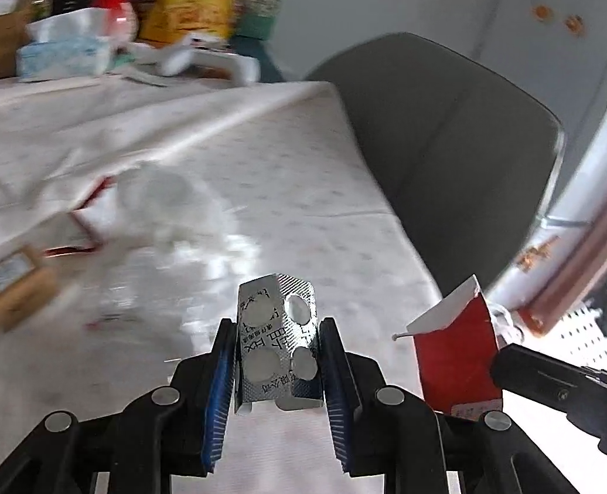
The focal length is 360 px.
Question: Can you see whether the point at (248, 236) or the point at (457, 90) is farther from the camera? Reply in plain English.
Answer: Looks like the point at (457, 90).

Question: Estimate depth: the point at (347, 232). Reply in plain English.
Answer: The camera is 31.4 cm from the point at (347, 232).

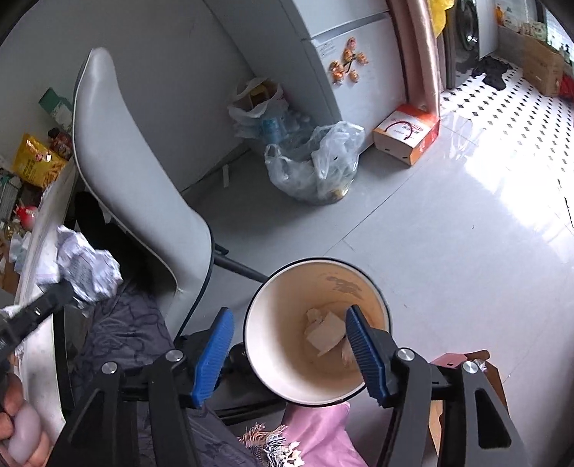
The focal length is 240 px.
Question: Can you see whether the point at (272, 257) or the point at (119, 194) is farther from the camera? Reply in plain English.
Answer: Looks like the point at (272, 257).

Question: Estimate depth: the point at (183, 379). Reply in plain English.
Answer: The camera is 6.3 cm from the point at (183, 379).

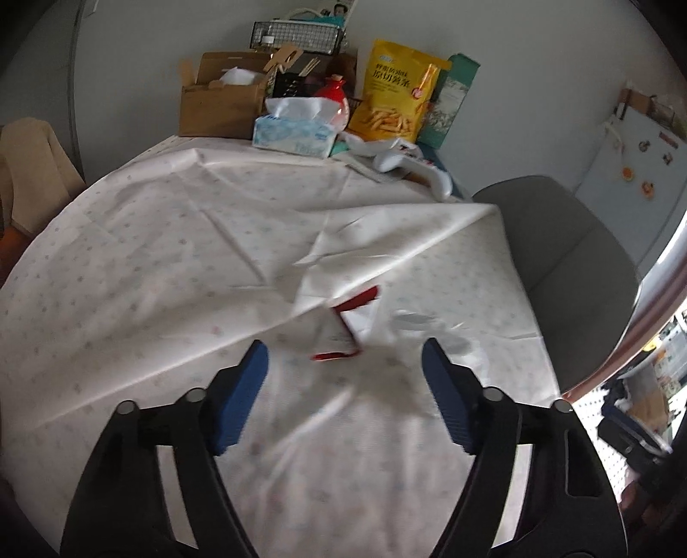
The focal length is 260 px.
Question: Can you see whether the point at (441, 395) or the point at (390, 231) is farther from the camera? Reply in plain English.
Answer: Looks like the point at (390, 231).

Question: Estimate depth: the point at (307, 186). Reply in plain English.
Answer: The camera is 35.6 cm from the point at (307, 186).

